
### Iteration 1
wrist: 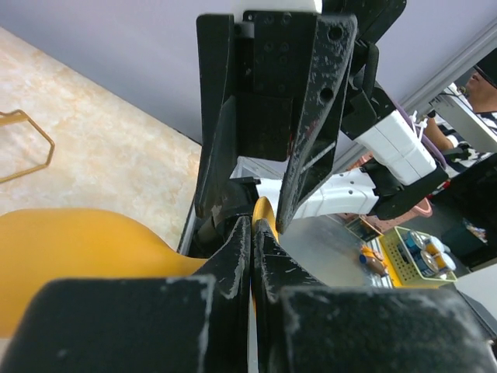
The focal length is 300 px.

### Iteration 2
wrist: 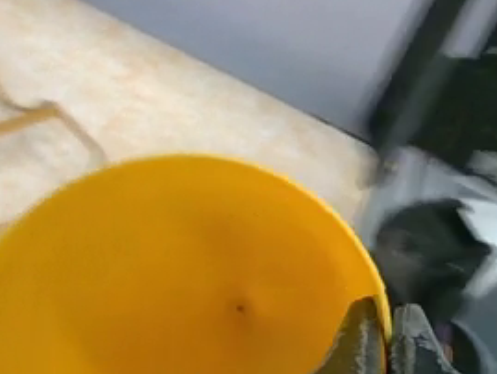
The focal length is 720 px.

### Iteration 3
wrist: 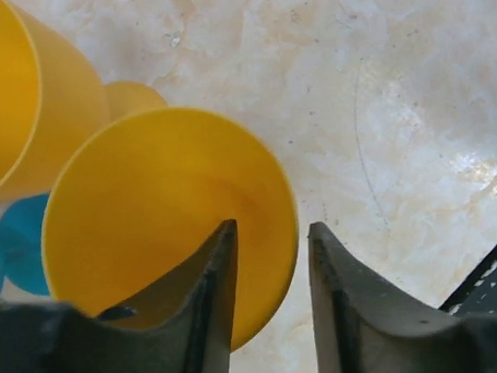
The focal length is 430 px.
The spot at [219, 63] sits 302 millimeters from the camera.
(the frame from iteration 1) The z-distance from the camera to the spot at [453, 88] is 822 millimeters.
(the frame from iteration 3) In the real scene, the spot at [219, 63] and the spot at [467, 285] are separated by 233 millimeters, point to point.
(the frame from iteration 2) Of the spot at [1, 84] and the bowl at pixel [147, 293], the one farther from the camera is the spot at [1, 84].
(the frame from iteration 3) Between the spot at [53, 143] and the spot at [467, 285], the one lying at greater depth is the spot at [467, 285].
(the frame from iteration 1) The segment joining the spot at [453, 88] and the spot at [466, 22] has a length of 315 millimeters.
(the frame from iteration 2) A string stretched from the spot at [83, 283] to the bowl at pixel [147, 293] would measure 14 millimeters.
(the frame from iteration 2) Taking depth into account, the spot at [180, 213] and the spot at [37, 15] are 662 millimeters apart.
